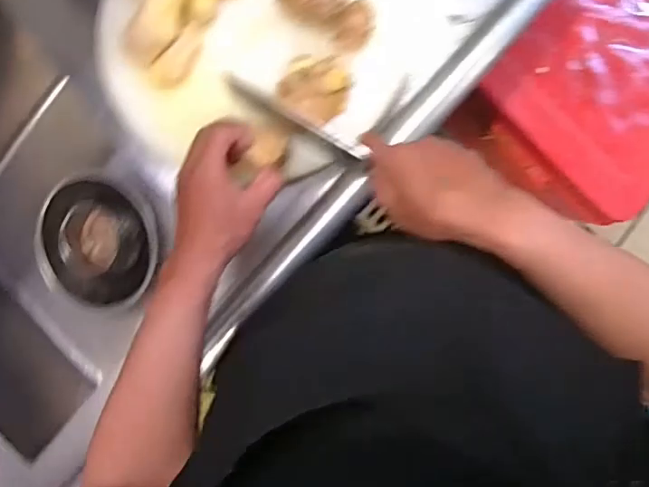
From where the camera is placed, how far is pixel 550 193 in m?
1.00

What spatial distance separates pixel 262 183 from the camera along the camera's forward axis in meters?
0.54

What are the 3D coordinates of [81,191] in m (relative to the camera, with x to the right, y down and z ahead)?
(-0.462, -0.078, 0.990)

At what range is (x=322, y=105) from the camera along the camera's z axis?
56.3 centimetres

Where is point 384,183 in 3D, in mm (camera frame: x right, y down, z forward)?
(52, -53, 487)

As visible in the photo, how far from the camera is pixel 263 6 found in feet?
1.85

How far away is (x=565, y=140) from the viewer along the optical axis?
888mm

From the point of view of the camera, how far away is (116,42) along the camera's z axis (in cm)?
56.5

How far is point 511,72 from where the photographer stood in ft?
2.95

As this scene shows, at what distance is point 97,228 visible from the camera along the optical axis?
1.03 meters

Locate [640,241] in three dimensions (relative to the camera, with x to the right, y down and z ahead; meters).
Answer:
(0.889, 0.027, 1.413)

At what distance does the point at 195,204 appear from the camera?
0.50 metres
